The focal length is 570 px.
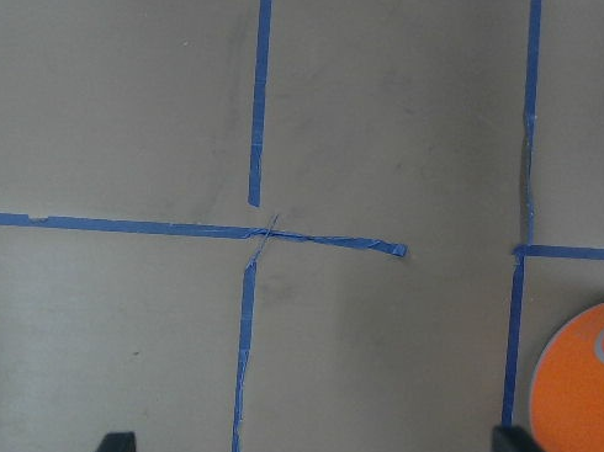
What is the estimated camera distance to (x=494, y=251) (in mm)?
513

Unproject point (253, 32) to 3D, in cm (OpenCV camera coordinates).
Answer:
(-4.2, -16.4, 48.7)

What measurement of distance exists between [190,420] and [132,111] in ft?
0.88

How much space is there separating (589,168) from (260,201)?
29.2 cm

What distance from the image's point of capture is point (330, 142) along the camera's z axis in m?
0.50

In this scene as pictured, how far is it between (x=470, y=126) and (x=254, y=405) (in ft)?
1.01

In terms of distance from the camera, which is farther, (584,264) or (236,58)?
(584,264)

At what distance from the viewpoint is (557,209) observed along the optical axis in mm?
518

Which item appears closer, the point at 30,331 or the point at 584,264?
the point at 30,331

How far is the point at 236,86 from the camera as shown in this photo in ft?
1.60

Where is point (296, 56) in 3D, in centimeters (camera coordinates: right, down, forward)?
(-0.5, -14.5, 49.1)

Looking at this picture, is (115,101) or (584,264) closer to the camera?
(115,101)

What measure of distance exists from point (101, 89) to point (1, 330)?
221mm

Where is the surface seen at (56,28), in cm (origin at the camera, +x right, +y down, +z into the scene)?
(-20.6, -16.5, 47.0)

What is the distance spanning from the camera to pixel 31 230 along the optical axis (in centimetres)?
46.9

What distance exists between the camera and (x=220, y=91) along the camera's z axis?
1.591ft

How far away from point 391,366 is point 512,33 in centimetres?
30.8

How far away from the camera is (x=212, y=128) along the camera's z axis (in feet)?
1.59

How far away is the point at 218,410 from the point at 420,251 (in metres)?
0.22

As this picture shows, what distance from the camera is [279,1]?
48.9 centimetres

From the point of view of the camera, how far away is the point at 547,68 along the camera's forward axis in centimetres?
51.5
